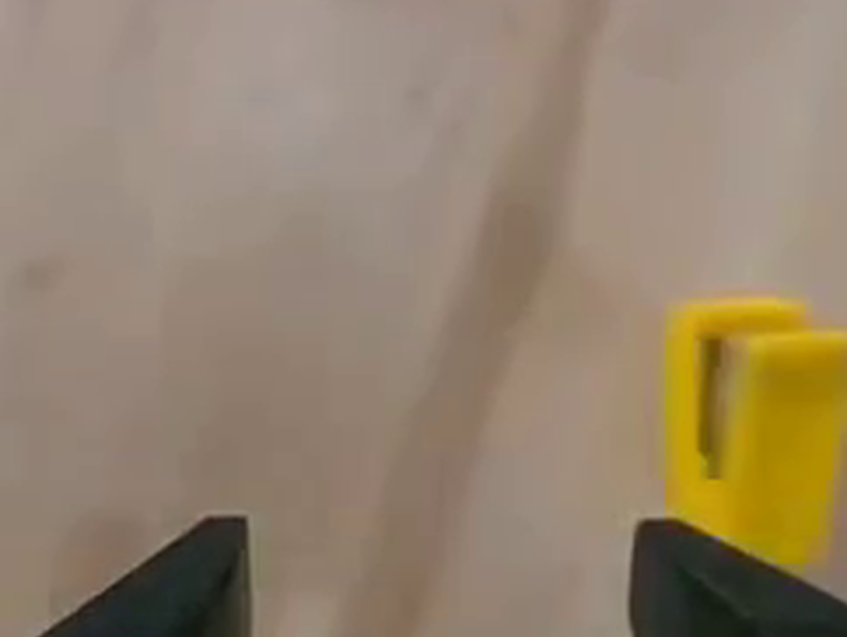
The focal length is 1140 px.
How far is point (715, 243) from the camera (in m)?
0.174
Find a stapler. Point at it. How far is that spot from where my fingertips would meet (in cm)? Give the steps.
Where the fingertips would meet: at (442, 590), depth ~ 11.0 cm
Stapler: at (757, 428), depth ~ 14.8 cm
Ahead = object depth - fingertip depth = 14.8 - 11.0 = 3.8 cm
Right of the fingertips ~ 4.5 cm
Down from the fingertips ~ -1.4 cm
Total distance = sqrt(ahead**2 + right**2 + down**2) = sqrt(3.8**2 + 4.5**2 + (-1.4)**2) = 6.1 cm
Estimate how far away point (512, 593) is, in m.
0.167
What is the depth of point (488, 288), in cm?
16.8
